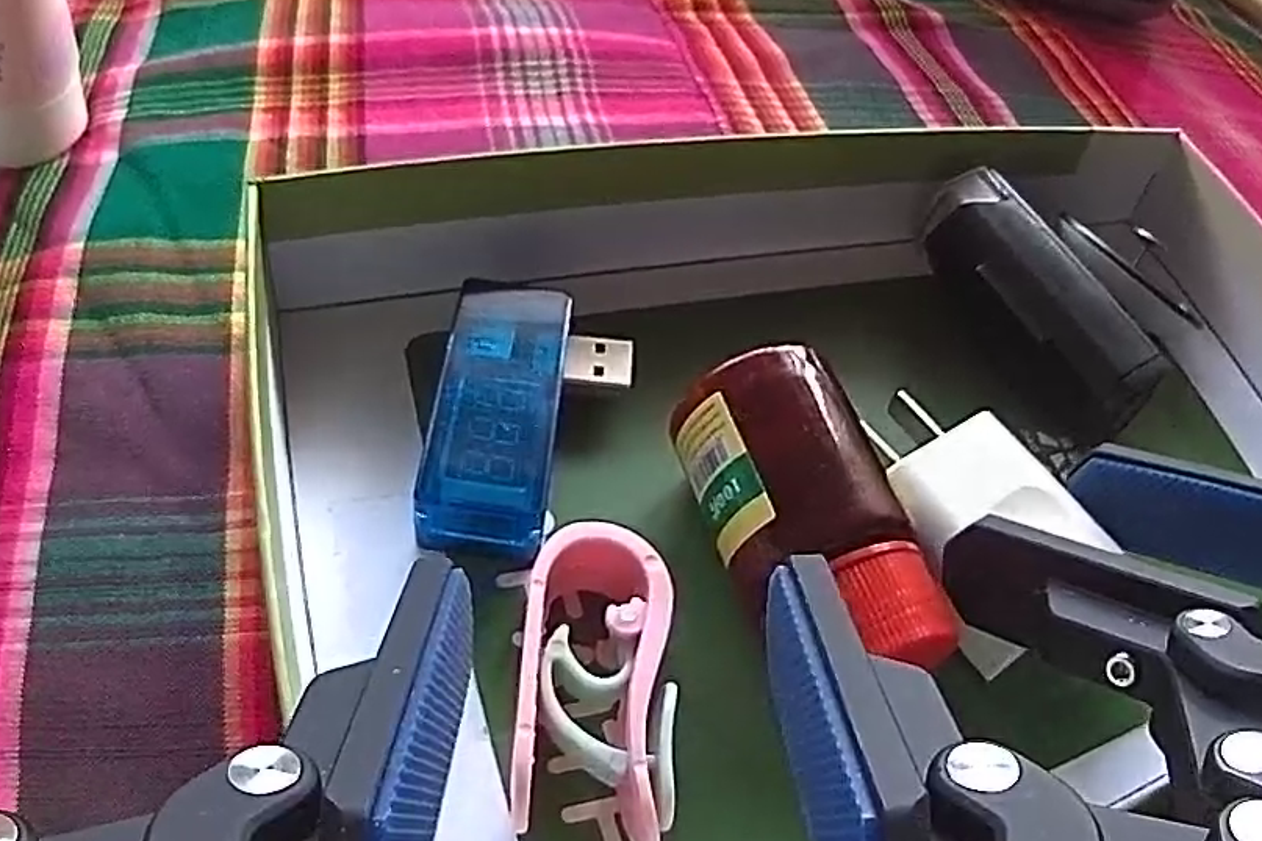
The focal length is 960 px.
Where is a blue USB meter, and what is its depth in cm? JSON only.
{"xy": [488, 447], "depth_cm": 15.9}
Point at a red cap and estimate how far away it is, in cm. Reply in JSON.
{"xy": [896, 602], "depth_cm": 13.3}
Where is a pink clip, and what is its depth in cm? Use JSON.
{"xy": [601, 560], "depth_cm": 14.7}
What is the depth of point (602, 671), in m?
0.14
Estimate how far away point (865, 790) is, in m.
0.08
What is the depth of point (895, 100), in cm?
28.8
